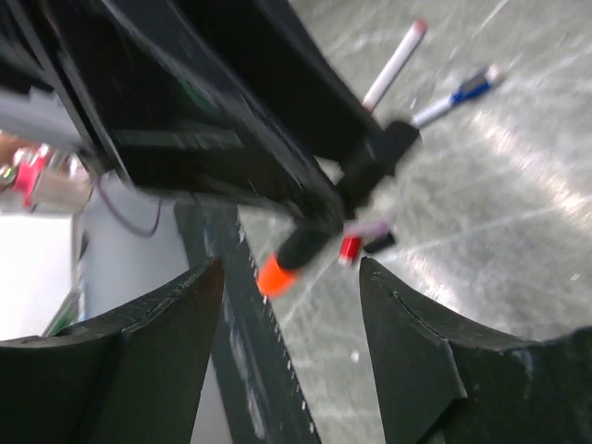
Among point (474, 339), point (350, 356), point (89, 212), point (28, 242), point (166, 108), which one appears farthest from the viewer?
point (28, 242)

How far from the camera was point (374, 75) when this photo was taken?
39.4 cm

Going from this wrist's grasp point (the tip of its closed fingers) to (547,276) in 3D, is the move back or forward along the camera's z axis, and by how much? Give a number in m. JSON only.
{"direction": "forward", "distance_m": 0.097}

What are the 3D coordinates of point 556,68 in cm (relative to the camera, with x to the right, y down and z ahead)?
(19.3, -11.5, 27.3)

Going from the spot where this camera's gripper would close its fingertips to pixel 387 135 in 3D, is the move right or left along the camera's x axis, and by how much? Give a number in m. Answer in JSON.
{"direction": "right", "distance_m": 0.028}

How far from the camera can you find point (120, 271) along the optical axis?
71.2cm

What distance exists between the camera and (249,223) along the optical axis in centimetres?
47.8

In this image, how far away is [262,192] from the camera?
0.380 ft

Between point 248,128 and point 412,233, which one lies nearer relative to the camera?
point 248,128

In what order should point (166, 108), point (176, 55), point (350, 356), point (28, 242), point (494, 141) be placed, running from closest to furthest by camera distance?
point (176, 55) → point (166, 108) → point (494, 141) → point (350, 356) → point (28, 242)

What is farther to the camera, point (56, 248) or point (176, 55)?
point (56, 248)

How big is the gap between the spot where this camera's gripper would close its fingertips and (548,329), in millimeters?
198

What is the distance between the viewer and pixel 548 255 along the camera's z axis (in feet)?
0.815

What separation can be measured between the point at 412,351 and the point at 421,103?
31.6cm

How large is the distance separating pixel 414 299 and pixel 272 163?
55 mm

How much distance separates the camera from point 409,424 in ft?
0.264

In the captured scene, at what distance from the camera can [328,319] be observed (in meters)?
0.359

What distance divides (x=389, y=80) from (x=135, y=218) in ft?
1.854

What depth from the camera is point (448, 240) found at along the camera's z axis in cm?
29.8

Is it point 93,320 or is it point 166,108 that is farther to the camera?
point 166,108

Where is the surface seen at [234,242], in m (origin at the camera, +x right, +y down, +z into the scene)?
(-0.092, 0.031, 0.488)

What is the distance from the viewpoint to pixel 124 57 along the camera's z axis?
4.39 inches

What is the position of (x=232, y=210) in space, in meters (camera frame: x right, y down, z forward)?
(-0.098, -0.013, 0.509)

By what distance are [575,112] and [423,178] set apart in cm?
11.8

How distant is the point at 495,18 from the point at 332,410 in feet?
1.246

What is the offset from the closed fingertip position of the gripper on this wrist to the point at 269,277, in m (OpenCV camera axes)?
(-0.009, 0.007, 0.012)

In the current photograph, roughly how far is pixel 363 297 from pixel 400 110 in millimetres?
268
